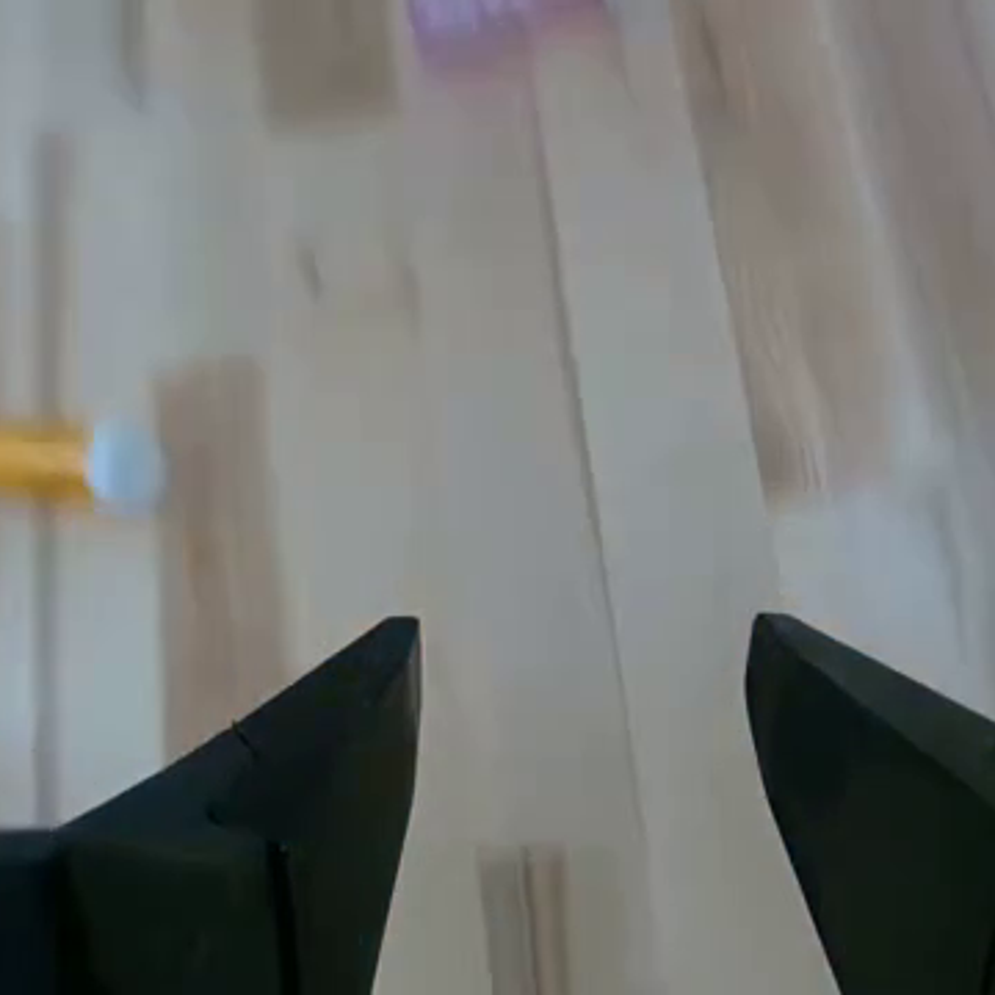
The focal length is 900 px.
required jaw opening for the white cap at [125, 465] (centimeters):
2.3
